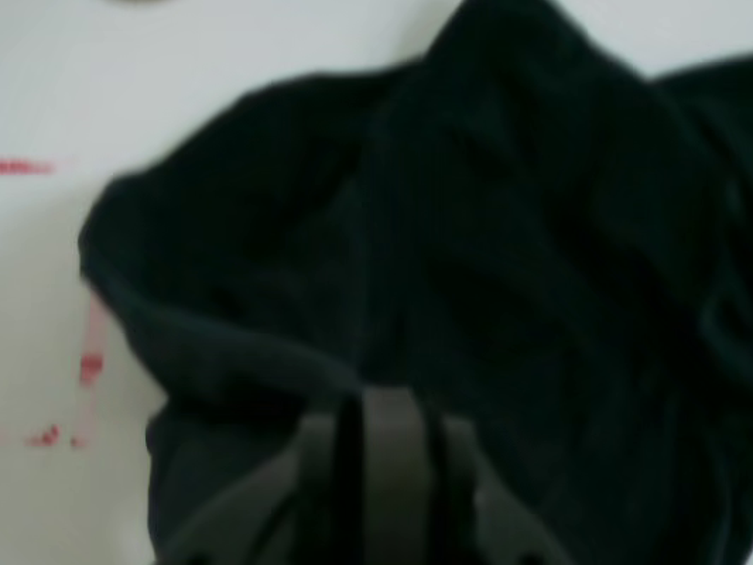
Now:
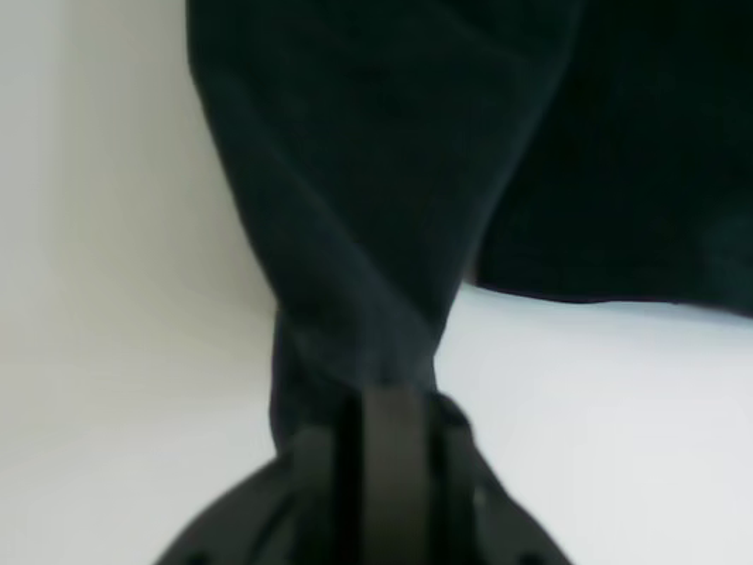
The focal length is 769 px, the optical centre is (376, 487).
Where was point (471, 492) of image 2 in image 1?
on the gripper
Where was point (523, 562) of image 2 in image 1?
on the gripper
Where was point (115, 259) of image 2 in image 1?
out of view
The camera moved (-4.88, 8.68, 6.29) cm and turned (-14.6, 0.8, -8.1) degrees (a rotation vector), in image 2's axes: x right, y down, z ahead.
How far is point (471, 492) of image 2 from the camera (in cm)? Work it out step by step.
In image 1: it moves with the camera, so can't triangulate
Depth by eye ≈ 9.7 cm
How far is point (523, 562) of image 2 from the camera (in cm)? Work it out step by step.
In image 1: it moves with the camera, so can't triangulate
Depth by eye ≈ 8.6 cm
